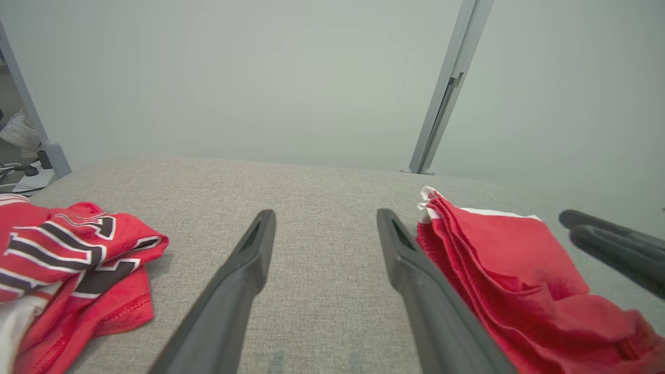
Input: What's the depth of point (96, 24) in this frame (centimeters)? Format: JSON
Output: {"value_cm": 49.1}
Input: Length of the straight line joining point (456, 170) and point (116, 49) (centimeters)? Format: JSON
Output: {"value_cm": 89.7}
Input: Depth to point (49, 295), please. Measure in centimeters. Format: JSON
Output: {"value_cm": 14.0}
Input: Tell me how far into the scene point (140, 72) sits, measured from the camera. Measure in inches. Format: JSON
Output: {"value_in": 21.7}
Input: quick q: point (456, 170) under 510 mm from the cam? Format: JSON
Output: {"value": false}
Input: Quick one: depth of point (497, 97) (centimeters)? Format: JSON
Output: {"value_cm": 63.9}
